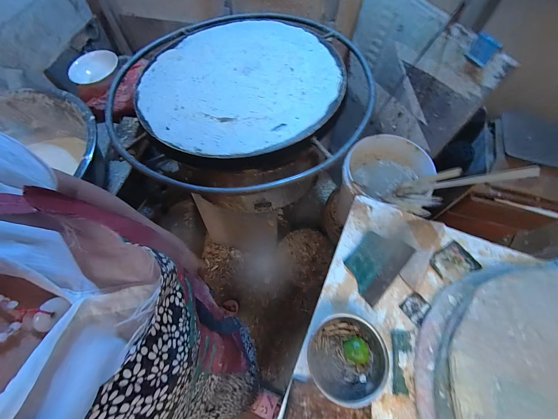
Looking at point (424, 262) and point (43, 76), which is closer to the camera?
point (424, 262)

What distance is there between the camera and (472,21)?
72.5cm

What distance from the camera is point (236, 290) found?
4.370ft

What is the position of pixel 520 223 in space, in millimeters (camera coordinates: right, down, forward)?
(1079, 64, 1094)

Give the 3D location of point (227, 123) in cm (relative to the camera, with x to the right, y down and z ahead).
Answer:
(-14.0, -23.4, 66.7)

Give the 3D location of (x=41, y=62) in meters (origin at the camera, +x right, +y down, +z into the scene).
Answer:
(-1.018, -0.630, 1.047)

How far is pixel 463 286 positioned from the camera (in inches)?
24.34

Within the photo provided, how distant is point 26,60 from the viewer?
100.3 cm

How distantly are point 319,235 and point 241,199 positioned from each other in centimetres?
48.4

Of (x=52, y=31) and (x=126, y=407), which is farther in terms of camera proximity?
(x=52, y=31)

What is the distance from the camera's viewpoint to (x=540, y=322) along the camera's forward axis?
1.735 ft

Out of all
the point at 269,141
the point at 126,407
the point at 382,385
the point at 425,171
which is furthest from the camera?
the point at 425,171

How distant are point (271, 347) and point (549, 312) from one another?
101.8 cm

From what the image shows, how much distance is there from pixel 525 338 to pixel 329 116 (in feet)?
2.195

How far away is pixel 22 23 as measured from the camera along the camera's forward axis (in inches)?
40.54

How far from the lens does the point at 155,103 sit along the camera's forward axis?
0.723m

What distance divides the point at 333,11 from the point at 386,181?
748 mm

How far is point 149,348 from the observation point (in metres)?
0.215

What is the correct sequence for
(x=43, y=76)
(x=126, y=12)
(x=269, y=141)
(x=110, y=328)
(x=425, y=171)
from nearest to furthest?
(x=110, y=328) → (x=269, y=141) → (x=425, y=171) → (x=43, y=76) → (x=126, y=12)

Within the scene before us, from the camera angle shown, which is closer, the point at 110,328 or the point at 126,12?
the point at 110,328

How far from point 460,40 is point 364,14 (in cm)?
43.4

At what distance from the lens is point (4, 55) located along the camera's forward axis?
0.932 meters

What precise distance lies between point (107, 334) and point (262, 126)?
56.8 cm
